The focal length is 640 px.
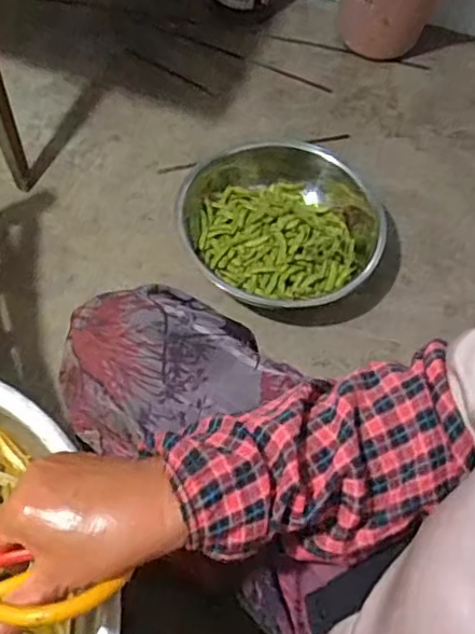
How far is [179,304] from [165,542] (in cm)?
18.8

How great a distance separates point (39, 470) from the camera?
370mm

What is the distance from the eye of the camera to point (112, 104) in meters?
1.204

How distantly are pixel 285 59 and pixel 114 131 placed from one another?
0.453 meters

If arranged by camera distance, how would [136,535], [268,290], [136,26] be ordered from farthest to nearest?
[136,26] → [268,290] → [136,535]

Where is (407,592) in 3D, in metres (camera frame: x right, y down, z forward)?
(0.080, 0.130, 0.313)

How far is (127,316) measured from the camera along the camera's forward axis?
0.459 m

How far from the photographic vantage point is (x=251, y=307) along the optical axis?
1.050 m

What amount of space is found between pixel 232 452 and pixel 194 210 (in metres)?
0.784

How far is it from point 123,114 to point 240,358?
2.892 ft

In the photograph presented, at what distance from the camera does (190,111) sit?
1.259m

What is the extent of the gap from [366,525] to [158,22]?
123.1 centimetres

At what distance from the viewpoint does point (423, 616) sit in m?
0.289

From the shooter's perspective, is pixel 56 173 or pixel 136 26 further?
pixel 136 26

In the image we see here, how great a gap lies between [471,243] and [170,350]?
0.899m

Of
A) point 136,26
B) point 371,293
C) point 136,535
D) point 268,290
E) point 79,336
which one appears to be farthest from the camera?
point 136,26

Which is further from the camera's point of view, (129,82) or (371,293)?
(129,82)

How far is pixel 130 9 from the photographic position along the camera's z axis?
133.1 centimetres

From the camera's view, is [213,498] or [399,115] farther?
[399,115]

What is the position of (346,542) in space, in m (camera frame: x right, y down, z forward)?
(0.067, 0.139, 0.404)

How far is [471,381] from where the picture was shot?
15.37 inches

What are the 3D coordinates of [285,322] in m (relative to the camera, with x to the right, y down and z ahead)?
(0.079, 0.009, 1.059)

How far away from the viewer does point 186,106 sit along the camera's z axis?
4.157ft
